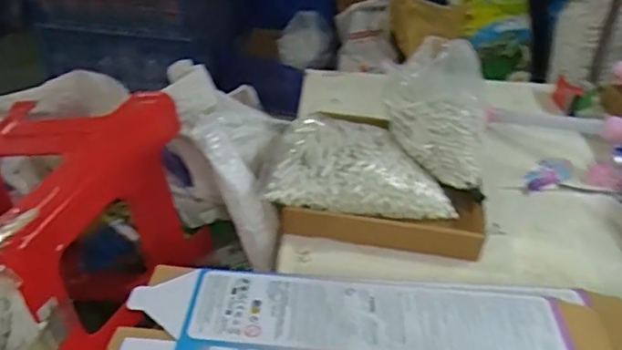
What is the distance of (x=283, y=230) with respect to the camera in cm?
99.4

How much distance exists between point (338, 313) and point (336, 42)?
7.902 ft

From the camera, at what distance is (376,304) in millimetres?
641

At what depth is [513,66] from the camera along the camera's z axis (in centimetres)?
271.1

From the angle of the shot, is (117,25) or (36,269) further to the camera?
(117,25)

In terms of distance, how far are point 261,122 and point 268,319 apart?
0.589m

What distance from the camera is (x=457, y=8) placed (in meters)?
2.711

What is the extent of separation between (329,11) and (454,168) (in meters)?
2.002

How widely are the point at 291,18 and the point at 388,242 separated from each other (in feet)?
6.668

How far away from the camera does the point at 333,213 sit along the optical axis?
98.8cm

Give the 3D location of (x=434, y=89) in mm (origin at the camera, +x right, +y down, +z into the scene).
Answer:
(223, -154, 1029)

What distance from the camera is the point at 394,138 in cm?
111.6

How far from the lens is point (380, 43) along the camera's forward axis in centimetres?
286.2

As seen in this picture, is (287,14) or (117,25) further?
(287,14)

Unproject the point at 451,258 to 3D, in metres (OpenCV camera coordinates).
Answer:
(0.236, 0.140, 0.956)

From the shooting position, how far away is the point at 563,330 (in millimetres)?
621

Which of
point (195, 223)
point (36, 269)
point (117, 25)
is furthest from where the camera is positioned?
point (117, 25)

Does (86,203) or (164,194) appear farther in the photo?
(164,194)

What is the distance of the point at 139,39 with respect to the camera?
93.17 inches

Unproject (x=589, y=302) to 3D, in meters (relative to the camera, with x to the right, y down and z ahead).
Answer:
(0.324, 0.148, 0.664)

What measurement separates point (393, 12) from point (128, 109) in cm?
193.5

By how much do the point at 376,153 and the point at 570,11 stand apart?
2058 mm

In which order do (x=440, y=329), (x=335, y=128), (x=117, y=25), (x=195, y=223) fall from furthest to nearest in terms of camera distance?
(x=117, y=25) → (x=195, y=223) → (x=335, y=128) → (x=440, y=329)
